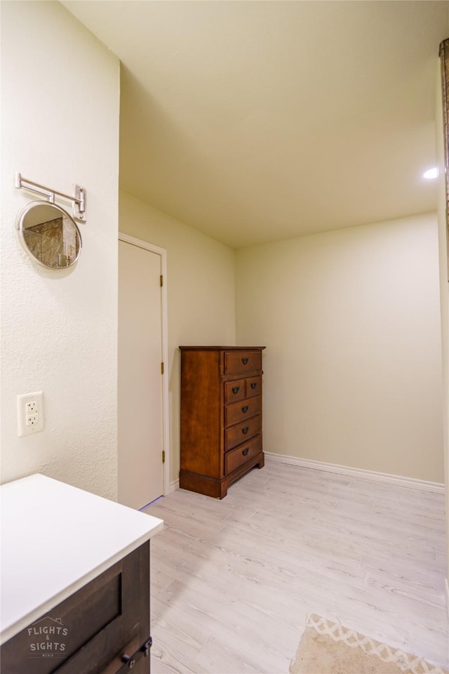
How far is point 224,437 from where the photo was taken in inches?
108

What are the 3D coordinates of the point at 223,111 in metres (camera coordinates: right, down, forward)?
(-0.01, -1.13, 1.63)

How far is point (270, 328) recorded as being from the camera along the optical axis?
12.0 ft

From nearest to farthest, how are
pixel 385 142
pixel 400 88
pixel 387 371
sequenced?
pixel 400 88, pixel 385 142, pixel 387 371

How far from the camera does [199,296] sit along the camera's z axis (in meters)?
3.27

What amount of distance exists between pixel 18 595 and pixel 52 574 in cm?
6

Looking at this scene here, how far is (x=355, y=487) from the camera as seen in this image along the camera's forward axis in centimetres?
291

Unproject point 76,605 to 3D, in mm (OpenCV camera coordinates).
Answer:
(-280, 509, 614)

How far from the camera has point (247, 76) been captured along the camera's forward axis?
1415mm

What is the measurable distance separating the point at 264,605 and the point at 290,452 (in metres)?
1.99

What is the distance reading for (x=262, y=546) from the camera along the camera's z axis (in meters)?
2.05

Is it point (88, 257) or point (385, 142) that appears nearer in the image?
point (88, 257)

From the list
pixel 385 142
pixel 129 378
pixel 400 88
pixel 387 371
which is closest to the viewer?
pixel 400 88

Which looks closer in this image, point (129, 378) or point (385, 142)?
point (385, 142)

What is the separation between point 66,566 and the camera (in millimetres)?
621

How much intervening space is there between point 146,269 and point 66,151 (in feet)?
4.89

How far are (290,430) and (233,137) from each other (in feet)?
9.22

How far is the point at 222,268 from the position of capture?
368 cm

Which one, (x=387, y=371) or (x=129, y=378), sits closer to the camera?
(x=129, y=378)

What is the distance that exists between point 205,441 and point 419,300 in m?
2.27

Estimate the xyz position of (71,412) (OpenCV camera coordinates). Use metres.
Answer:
(-0.54, 0.26, 1.14)

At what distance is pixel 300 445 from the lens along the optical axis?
11.3ft

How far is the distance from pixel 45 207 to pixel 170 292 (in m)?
1.81
